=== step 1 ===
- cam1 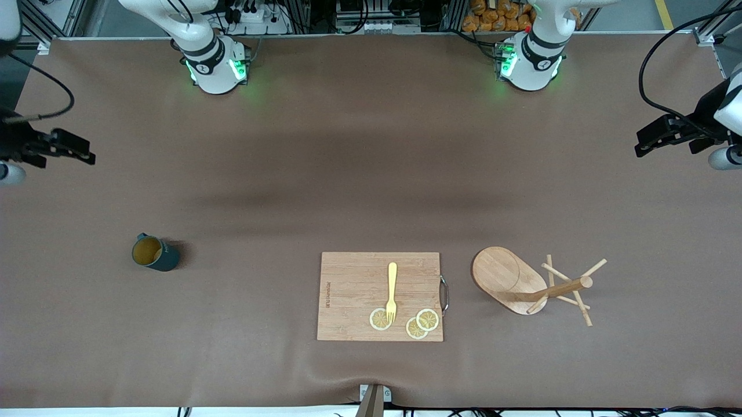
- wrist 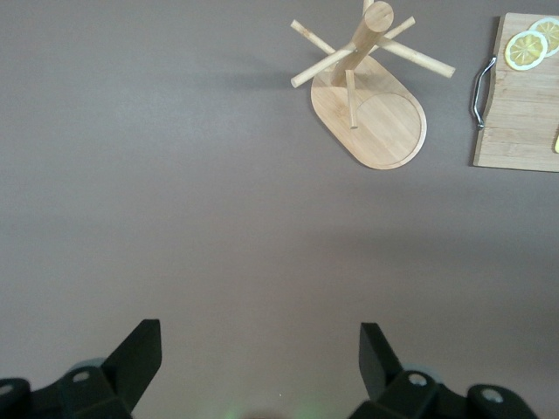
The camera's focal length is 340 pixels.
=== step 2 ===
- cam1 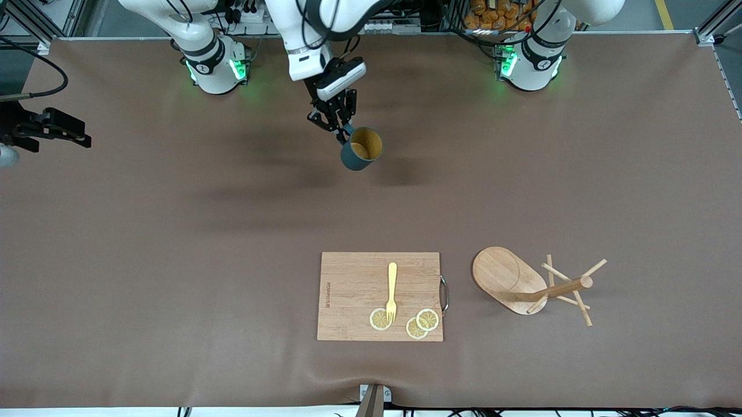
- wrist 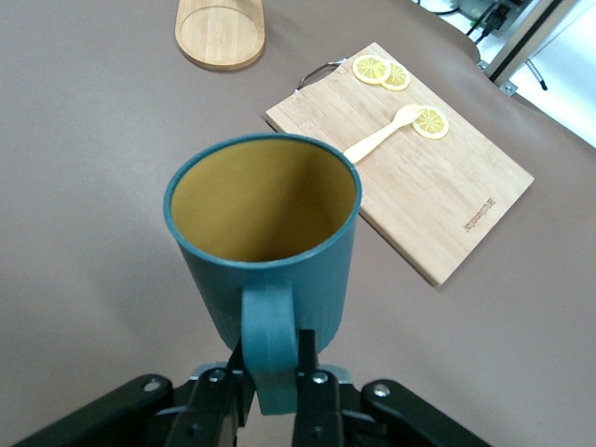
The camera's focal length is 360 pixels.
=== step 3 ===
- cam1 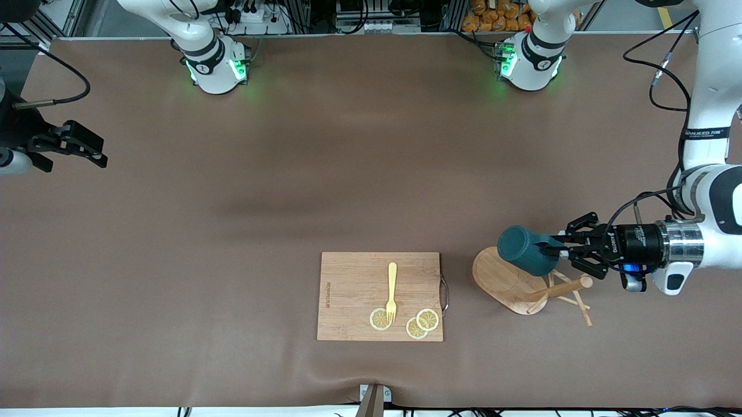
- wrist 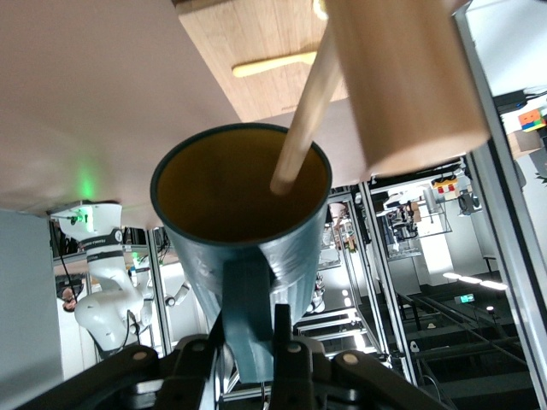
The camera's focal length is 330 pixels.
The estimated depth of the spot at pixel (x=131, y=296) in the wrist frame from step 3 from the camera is 43.2 in.
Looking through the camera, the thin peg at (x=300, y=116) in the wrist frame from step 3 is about 4.6 in away.
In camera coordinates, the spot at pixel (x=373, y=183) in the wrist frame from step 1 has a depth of 23.6 in.
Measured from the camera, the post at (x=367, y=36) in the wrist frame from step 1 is 12.0 in away.
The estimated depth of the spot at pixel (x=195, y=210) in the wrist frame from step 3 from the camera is 7.1 in.
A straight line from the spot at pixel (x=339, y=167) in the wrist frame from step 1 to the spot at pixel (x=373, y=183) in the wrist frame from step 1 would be 2.7 in long.
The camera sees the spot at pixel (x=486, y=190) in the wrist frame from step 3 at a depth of 18.0 in.
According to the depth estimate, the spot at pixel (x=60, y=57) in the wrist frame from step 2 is 20.2 in from the camera.
